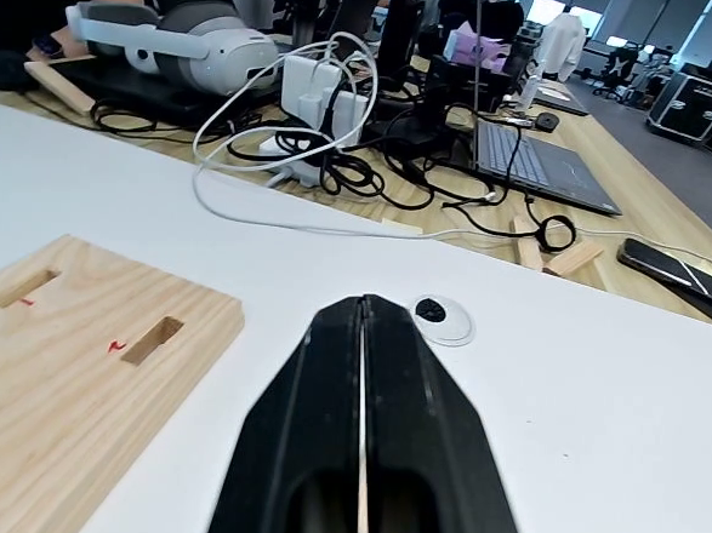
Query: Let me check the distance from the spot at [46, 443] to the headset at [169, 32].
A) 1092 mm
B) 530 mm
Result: B) 530 mm
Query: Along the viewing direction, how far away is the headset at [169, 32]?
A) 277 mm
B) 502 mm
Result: B) 502 mm
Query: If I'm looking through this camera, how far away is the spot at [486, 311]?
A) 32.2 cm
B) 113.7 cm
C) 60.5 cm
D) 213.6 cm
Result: A) 32.2 cm
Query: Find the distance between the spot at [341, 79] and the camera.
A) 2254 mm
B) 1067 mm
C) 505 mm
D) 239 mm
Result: C) 505 mm
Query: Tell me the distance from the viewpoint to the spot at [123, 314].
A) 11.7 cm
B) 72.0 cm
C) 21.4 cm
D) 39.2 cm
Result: C) 21.4 cm
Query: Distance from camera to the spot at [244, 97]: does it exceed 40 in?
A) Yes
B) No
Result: B) No
